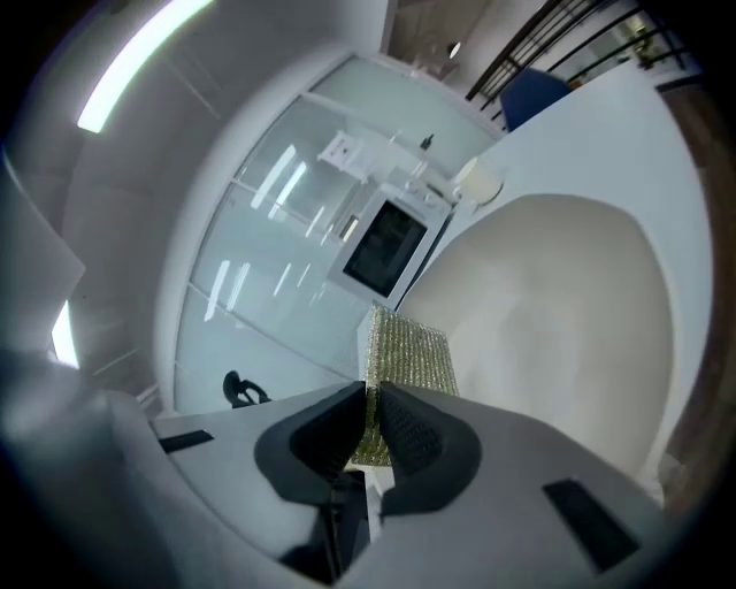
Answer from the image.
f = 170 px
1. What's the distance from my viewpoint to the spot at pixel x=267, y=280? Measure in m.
Estimated at 1.405 m.
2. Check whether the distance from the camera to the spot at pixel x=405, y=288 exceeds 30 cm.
Yes.
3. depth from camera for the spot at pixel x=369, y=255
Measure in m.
It's roughly 0.531 m from the lens.
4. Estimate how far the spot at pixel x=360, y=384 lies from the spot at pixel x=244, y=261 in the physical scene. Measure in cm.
It's about 174.2 cm.
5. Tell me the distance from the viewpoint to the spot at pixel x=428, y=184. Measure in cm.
Maybe 52.6 cm.
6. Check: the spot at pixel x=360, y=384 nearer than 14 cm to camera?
Yes.
